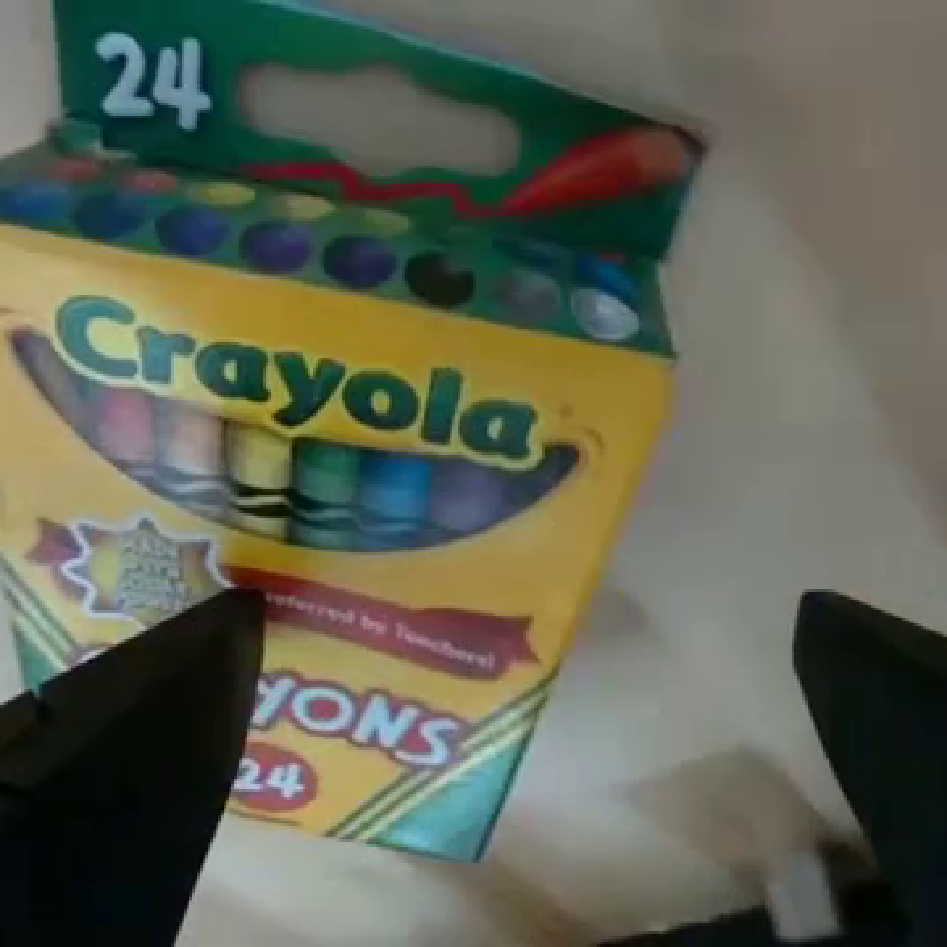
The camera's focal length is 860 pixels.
(1) how much to move the arm left or right and up or down so it lines up with the crayon box at (319, 448)
[inches] Use signs: + is left and up.
Solution: [+1.0, +1.0]
